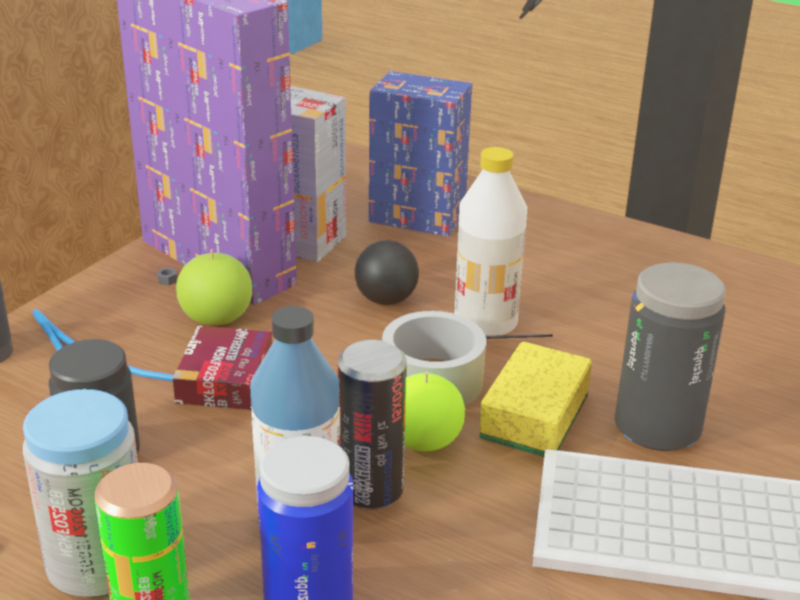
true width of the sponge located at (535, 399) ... 3.2 inches
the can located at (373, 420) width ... 2.0 inches
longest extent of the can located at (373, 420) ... 5.5 inches
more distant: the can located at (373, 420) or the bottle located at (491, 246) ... the bottle
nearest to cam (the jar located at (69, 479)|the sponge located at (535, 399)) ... the jar
